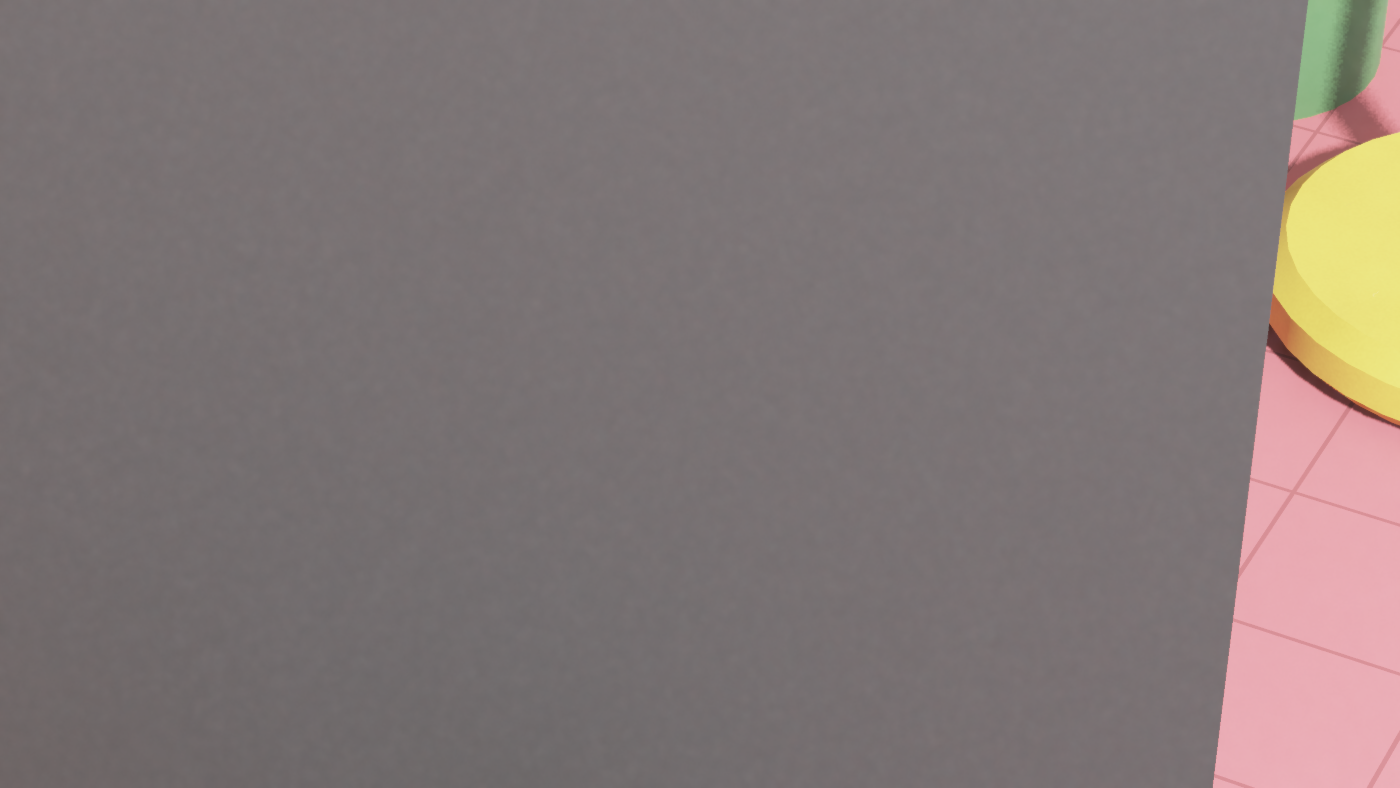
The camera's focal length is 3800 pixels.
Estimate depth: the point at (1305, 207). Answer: Roughly 83.8 centimetres.
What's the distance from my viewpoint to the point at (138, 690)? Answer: That's 55.9 centimetres.
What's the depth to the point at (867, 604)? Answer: That's 54.1 centimetres.
